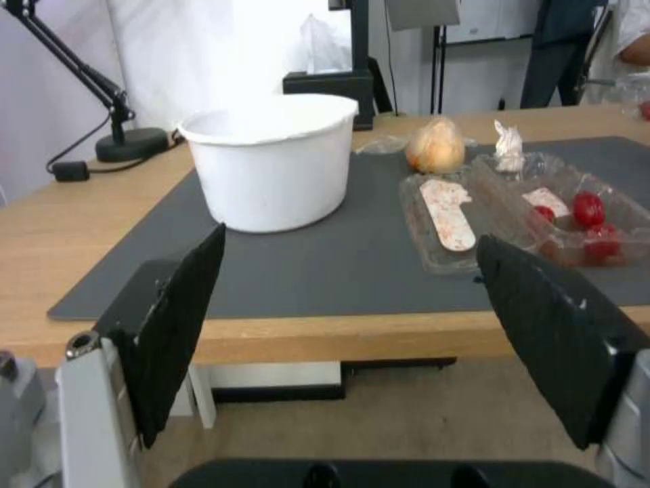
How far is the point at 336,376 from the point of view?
1220mm

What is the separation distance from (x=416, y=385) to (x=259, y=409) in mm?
579

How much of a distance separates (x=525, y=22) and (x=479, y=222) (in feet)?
10.710

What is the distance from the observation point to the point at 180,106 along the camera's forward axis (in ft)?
2.865

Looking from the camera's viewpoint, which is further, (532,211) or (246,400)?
(246,400)

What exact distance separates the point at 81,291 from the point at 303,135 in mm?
242

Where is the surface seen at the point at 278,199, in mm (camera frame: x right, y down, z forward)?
(-53, -38, 372)

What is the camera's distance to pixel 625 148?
0.554m

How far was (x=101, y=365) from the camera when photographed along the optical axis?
0.222 ft

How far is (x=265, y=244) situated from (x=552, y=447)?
1.111m

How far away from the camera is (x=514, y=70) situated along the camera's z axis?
10.184 ft

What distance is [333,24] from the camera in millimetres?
724

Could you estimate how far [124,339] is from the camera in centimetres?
7.4

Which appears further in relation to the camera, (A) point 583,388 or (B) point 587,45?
(B) point 587,45

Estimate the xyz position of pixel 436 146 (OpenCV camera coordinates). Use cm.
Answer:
(16.0, -10.7, 48.0)

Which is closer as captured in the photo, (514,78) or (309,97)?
(309,97)

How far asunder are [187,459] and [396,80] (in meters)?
2.830

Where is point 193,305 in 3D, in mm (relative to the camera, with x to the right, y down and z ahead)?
(-40, 14, 100)

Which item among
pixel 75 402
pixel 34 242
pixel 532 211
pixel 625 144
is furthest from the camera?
pixel 625 144

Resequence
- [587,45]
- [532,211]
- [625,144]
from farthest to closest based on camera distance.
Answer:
[587,45]
[625,144]
[532,211]

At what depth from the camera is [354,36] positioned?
738 millimetres

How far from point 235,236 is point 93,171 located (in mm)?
420

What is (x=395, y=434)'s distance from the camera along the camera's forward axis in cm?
108.0
